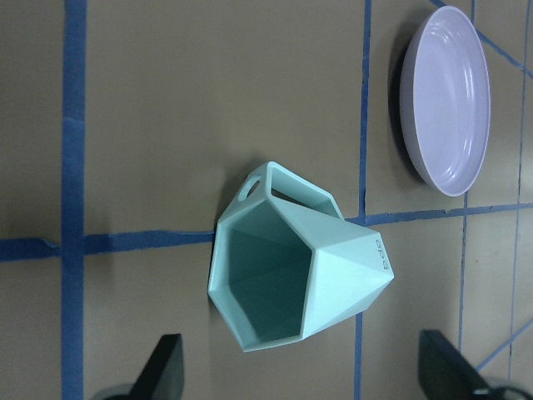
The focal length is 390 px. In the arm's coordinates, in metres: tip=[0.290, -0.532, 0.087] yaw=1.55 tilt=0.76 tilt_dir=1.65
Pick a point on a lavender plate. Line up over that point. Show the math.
Lavender plate: pixel (450, 101)
Going straight down, the gripper lands at: (185, 297)
Gap right in the image ≈ 0.352 m
Gap up in the image ≈ 0.159 m
Image right, in the arm's axes = (cos(yaw), sin(yaw)) = (cos(1.55), sin(1.55)) = (0.021, 1.000)
Image up, in the arm's axes = (-sin(yaw), cos(yaw)) = (-1.000, 0.021)
Move = gap right × image right + gap up × image up = 0.352 × (0.021, 1.000) + 0.159 × (-1.000, 0.021) = (-0.152, 0.355) m
New position = tip + move = (0.290, -0.532) + (-0.152, 0.355) = (0.138, -0.177) m
Distance to move = √((-0.152)² + 0.355²) = 0.386 m
Lined up before the move (within 0.02 m)? 0.386 ≥ 0.02, so no
